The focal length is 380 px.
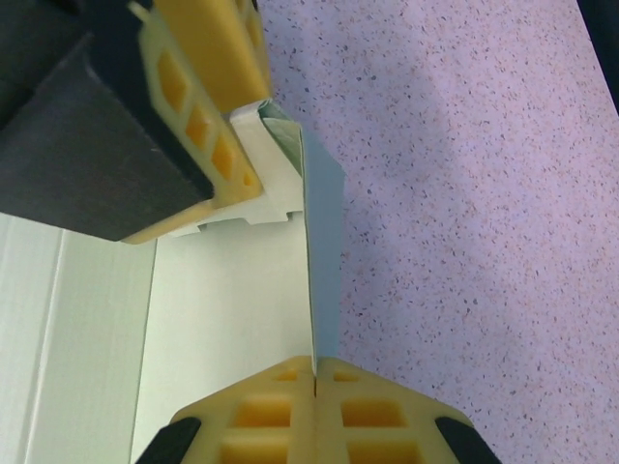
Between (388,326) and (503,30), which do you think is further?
(503,30)

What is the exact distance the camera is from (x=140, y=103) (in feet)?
0.21

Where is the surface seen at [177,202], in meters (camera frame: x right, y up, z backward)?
(-0.029, 0.007, -0.082)

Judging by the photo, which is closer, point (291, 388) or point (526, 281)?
point (291, 388)

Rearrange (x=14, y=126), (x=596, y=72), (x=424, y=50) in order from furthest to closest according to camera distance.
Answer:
(x=596, y=72) > (x=424, y=50) > (x=14, y=126)

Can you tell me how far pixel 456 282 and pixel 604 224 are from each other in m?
0.18

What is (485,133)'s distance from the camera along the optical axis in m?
0.29

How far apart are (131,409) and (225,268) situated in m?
0.08

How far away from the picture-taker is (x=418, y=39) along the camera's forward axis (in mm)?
276

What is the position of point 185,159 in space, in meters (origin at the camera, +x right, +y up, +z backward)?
(-0.025, 0.015, -0.075)

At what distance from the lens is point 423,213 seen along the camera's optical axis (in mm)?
257

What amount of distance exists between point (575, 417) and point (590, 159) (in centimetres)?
22.1

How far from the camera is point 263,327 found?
0.15m

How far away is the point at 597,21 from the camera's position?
1.217 ft

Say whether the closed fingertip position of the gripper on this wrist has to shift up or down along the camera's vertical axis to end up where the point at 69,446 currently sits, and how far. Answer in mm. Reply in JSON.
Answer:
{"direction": "down", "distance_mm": 52}

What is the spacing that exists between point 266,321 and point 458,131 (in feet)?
0.70

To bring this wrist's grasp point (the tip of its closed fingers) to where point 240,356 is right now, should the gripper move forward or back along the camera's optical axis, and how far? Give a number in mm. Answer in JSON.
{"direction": "forward", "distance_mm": 56}

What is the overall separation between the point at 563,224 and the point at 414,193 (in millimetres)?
153

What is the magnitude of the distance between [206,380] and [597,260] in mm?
340

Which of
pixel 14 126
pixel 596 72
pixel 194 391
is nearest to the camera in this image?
pixel 14 126

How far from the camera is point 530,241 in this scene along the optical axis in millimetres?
295

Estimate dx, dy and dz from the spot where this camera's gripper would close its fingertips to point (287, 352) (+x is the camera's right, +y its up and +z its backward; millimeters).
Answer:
(-10, -9, -47)

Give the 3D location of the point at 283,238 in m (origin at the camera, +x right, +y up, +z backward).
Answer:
(-0.010, -0.001, -0.147)

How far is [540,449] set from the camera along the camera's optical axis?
0.891ft

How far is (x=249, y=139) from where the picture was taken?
0.334 ft

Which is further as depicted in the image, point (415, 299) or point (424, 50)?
point (424, 50)

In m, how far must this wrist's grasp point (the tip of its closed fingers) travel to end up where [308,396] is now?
0.02
